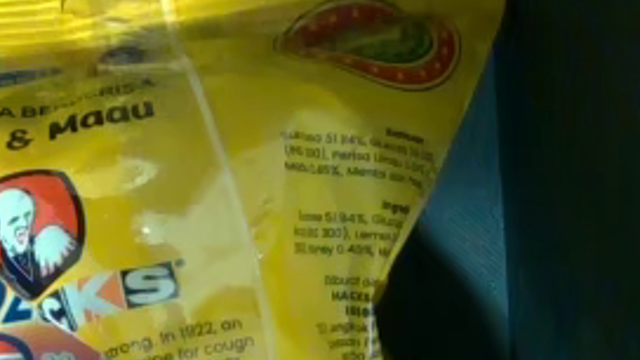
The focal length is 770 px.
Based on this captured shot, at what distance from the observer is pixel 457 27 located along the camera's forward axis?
0.126 m

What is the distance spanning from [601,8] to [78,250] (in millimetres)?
77

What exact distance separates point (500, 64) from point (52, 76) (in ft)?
0.276

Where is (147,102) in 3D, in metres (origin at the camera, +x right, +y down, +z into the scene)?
(-0.024, -0.011, 0.105)

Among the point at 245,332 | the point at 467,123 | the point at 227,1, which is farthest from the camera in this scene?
the point at 467,123

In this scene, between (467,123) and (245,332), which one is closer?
(245,332)

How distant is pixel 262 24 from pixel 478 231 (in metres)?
0.066

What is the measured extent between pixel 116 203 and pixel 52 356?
66mm

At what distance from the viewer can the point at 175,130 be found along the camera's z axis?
103mm

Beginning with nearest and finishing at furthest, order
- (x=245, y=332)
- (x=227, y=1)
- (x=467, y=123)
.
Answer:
(x=245, y=332)
(x=227, y=1)
(x=467, y=123)

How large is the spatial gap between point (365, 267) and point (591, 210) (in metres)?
0.037

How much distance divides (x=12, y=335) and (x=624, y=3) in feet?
0.403

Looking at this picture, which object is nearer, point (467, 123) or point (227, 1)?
point (227, 1)

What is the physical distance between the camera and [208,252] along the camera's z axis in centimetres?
9.9

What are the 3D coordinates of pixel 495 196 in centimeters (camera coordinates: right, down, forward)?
(3.5, 0.4, 15.9)

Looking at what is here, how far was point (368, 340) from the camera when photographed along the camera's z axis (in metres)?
0.103

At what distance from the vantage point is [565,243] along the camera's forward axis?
129mm

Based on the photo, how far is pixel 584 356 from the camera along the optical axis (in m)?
0.125

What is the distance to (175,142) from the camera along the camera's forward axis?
0.102 meters

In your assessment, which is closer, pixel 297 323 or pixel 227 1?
pixel 297 323

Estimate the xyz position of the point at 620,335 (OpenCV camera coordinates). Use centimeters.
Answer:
(4.2, 2.2, 11.2)

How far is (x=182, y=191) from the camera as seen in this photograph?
0.100 metres

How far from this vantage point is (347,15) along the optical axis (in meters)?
0.124
